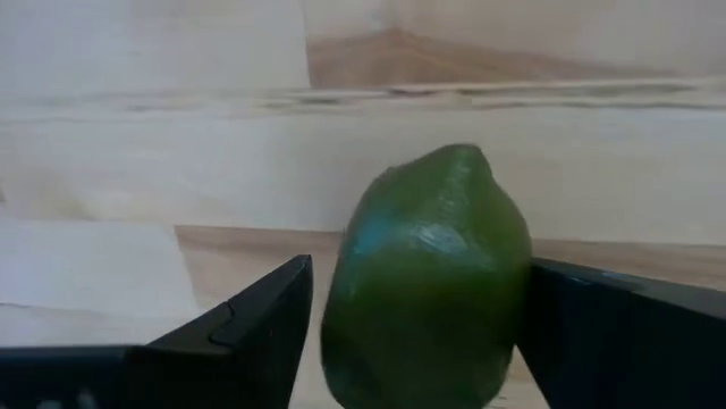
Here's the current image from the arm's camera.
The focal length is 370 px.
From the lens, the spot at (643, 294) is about six centimetres away.
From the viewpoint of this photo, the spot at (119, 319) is sixteen centimetres away.
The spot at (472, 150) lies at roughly nine centimetres from the camera.
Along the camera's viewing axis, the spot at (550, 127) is ten centimetres out.
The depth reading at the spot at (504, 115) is ten centimetres.
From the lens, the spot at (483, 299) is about eight centimetres away.
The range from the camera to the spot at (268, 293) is eight centimetres.
